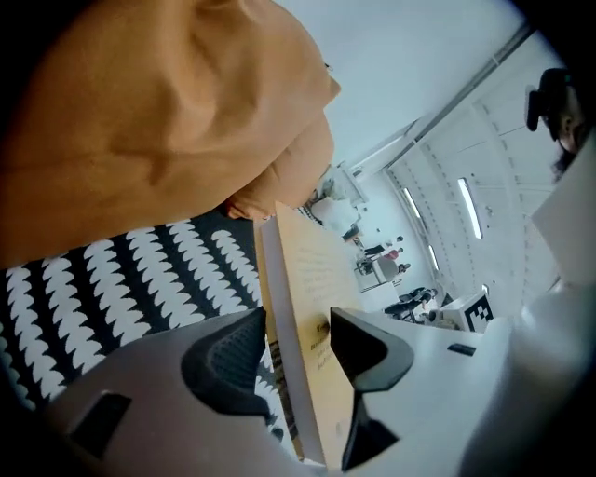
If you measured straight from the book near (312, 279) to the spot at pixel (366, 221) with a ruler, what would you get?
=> 5.52 m
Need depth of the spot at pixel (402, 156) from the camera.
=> 3.34 m
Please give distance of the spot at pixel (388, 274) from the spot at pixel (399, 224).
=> 3.59 m
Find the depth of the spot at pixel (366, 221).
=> 4.94 m
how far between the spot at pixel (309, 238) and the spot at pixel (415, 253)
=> 6.43 m
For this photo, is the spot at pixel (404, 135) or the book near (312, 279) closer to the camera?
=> the book near (312, 279)
